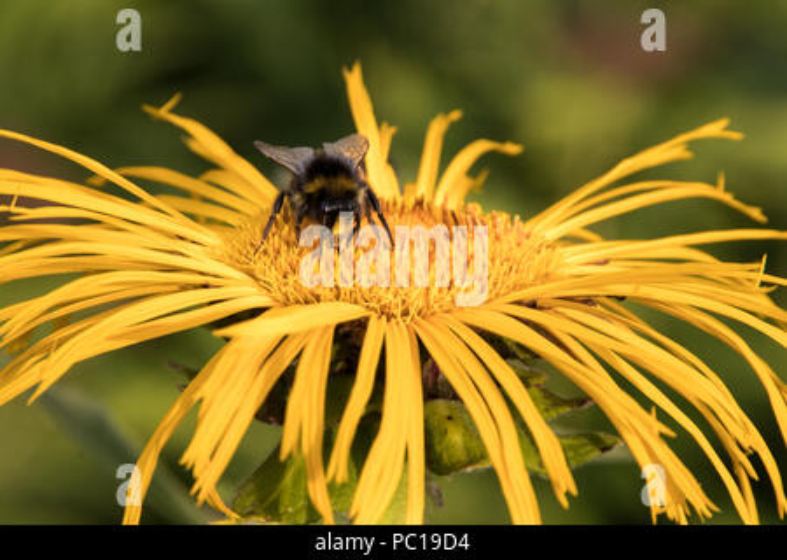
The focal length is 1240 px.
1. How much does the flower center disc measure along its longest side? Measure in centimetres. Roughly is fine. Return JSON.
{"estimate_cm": 4}
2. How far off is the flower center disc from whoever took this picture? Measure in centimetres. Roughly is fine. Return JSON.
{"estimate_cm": 14}
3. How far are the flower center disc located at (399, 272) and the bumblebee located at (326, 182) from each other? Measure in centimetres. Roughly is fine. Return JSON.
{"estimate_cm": 2}
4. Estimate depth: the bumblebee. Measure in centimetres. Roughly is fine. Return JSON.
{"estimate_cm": 15}
